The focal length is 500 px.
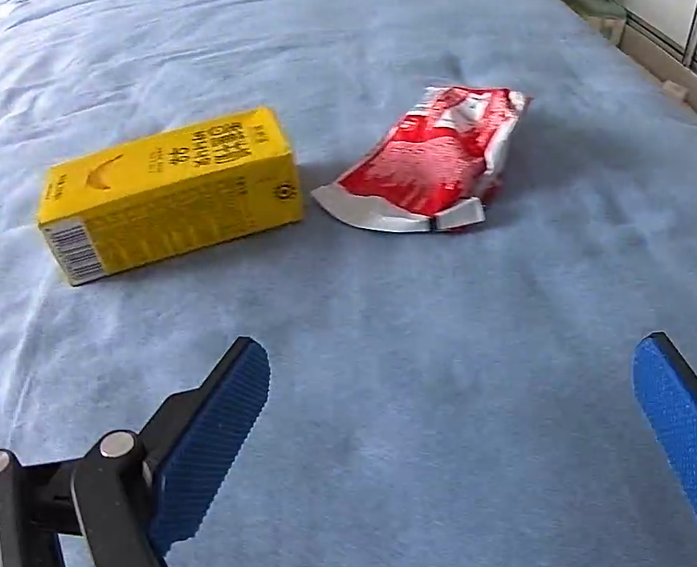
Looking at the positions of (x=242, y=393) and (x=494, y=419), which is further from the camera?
(x=494, y=419)

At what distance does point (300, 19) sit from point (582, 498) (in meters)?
0.465

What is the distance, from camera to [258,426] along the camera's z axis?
162 millimetres

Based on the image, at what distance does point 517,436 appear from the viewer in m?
0.150

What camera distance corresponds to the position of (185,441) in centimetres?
8.5

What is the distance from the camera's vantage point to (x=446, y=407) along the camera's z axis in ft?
0.530

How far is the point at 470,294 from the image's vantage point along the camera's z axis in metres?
0.196

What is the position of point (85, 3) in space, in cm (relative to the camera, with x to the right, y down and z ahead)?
(-44.5, -40.7, 61.3)

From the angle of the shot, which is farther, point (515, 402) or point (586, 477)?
point (515, 402)

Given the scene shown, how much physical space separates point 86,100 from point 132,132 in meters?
0.099

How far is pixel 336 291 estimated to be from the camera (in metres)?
0.202

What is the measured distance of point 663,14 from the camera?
134.7cm

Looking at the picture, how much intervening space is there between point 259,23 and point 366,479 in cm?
43.5

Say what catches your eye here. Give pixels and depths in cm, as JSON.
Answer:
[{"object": "blue bed", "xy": [449, 475], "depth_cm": 14.4}, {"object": "yellow carton", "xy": [173, 189], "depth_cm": 19.6}]

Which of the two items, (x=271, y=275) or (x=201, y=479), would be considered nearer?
(x=201, y=479)

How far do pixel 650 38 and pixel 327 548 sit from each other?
199.8 centimetres

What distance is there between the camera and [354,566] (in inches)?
5.02

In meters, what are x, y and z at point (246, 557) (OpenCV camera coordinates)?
(-0.034, 0.083, 0.131)
